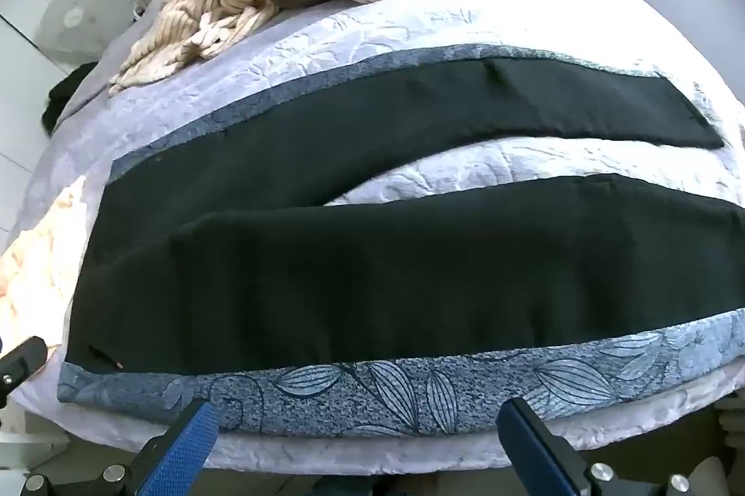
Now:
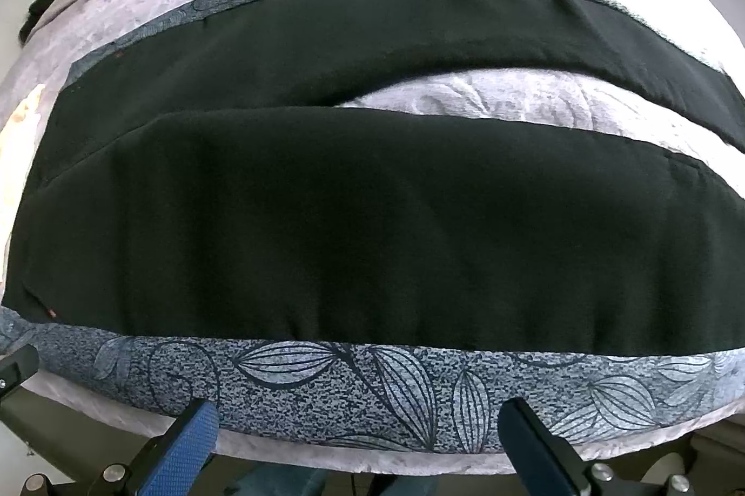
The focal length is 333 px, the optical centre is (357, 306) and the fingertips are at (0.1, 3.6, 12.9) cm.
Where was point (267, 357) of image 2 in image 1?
[297, 377]
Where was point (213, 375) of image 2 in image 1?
[259, 394]
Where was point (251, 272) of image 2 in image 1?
[283, 320]
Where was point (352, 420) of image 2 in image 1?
[357, 414]
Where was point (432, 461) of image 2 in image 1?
[429, 453]
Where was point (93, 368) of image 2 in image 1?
[161, 401]
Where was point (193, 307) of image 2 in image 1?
[241, 349]
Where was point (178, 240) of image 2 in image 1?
[230, 302]
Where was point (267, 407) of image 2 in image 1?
[298, 412]
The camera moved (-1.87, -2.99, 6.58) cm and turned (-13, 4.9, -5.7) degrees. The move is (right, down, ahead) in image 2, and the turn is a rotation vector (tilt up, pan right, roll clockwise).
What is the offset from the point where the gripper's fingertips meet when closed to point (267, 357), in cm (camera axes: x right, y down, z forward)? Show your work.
In image 1: (297, 377)
Lens distortion: small
Corrected for the turn = (297, 377) rotated by (13, -4.9, 5.7) degrees = (265, 293)
Disparity in y = 293 - 357 = -64 px
Pixels from centre = 293 - 306 = -13 px
Depth = (focal length * move down - pixels from centre * move ahead) / disparity = (333 * (-2.99) - (-13) * 6.58) / (-64) = (-995.67 - (-85.54)) / (-64) = -910.13 / (-64) = 14.2 cm
Right of the camera ~ -4.0 cm
Down from the camera ~ 2.2 cm
From the fingertips = (right, down, depth) - fingertips = (-4.0, 2.2, 14.2) - (0.1, 3.6, 12.9) = (-4.1, -1.4, 1.3) cm
Is that point where the fingertips would close? no
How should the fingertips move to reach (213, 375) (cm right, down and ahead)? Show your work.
In image 1: (259, 394)
Lens distortion: small
Corrected for the turn = (259, 394) rotated by (13, -4.9, 5.7) degrees = (226, 307)
Disparity in y = 307 - 375 = -68 px
Pixels from centre = 307 - 306 = 1 px
Depth = (focal length * move down - pixels from centre * move ahead) / disparity = (333 * (-2.99) - 1 * 6.58) / (-68) = (-995.67 - 6.58) / (-68) = -1002.25 / (-68) = 14.7 cm
Right of the camera ~ -6.9 cm
Down from the camera ~ 3.3 cm
From the fingertips = (right, down, depth) - fingertips = (-6.9, 3.3, 14.7) - (0.1, 3.6, 12.9) = (-7.0, -0.3, 1.8) cm
Is that point where the fingertips would close? no
